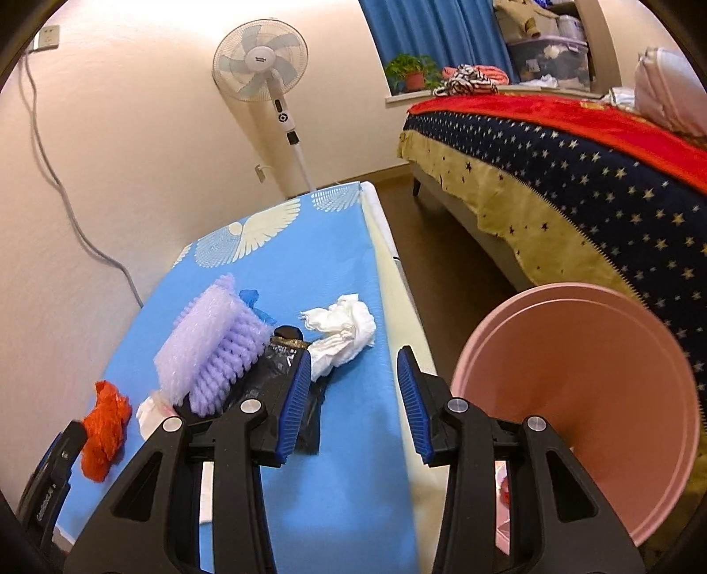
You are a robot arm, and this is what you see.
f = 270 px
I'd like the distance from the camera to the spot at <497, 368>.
Around 22.8 cm
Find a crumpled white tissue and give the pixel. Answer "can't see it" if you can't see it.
<343, 331>
